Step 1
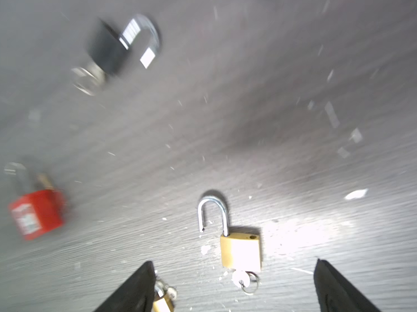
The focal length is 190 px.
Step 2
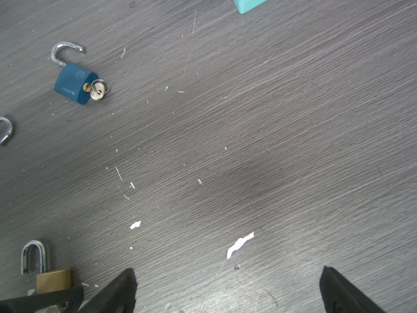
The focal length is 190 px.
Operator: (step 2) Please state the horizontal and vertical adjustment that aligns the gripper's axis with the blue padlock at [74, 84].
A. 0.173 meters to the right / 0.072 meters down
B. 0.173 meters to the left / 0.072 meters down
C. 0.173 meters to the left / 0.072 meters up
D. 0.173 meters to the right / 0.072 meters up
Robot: C
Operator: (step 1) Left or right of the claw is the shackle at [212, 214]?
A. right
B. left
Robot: B
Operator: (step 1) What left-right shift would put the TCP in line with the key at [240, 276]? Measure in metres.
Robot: 0.005 meters to the right.
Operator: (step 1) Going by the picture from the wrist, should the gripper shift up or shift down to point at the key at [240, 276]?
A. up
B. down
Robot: B
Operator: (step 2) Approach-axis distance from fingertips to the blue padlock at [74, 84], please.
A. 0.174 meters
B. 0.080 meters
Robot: A
